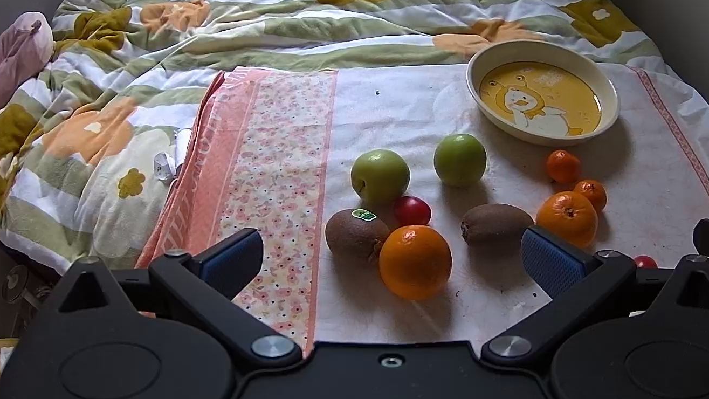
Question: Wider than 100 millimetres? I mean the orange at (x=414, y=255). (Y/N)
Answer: N.

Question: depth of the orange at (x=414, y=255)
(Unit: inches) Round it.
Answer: Around 12 inches.

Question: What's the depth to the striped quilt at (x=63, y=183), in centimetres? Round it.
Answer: Around 63 centimetres.

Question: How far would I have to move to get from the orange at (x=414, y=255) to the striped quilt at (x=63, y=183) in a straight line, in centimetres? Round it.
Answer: Around 78 centimetres.

